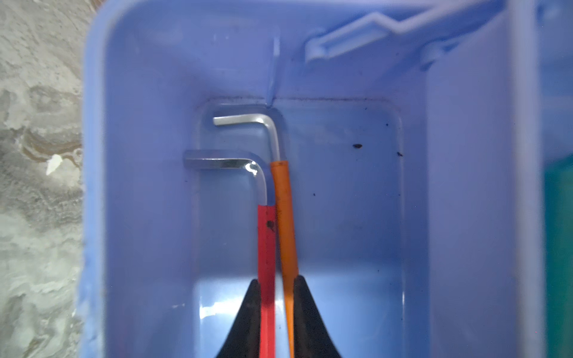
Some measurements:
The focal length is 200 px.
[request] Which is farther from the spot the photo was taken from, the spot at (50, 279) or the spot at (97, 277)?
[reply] spot at (50, 279)
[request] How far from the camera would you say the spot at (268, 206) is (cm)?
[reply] 11.7
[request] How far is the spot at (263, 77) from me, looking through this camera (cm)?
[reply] 10.0
